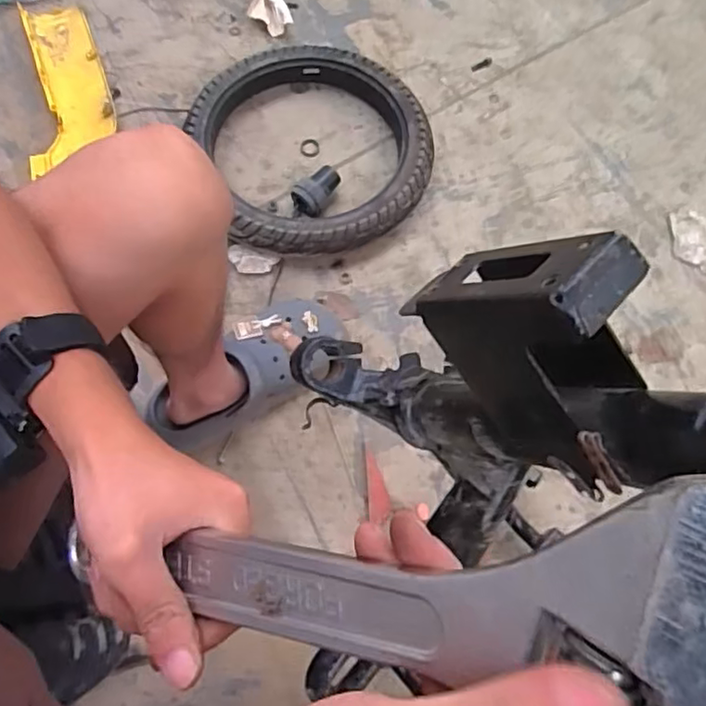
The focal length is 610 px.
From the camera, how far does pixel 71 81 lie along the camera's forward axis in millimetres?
868

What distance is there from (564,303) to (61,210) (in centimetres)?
30.1

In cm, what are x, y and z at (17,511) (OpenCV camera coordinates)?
(-27.9, 12.7, 50.3)

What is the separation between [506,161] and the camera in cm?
94.8

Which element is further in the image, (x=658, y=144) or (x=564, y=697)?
(x=658, y=144)

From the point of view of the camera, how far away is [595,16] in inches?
40.77

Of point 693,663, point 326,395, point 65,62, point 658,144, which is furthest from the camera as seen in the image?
point 658,144

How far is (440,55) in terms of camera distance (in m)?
0.969

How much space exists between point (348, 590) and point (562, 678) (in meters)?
0.081

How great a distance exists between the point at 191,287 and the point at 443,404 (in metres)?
0.209

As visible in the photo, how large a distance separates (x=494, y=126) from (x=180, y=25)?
0.550m

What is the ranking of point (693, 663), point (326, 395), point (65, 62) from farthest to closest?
1. point (65, 62)
2. point (326, 395)
3. point (693, 663)

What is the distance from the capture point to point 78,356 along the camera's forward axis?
318 mm

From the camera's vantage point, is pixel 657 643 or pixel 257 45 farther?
pixel 257 45

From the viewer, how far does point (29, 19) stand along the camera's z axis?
2.822 feet

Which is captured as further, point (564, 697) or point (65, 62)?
point (65, 62)

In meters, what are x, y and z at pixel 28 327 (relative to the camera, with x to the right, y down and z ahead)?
(-0.169, -0.014, 0.301)

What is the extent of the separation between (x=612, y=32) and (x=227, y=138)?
0.701 m

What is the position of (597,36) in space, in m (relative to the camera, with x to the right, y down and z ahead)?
(0.422, -0.554, 1.017)

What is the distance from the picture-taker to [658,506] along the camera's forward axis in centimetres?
17.1

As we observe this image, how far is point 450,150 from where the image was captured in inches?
36.38

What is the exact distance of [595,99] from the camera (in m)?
0.990
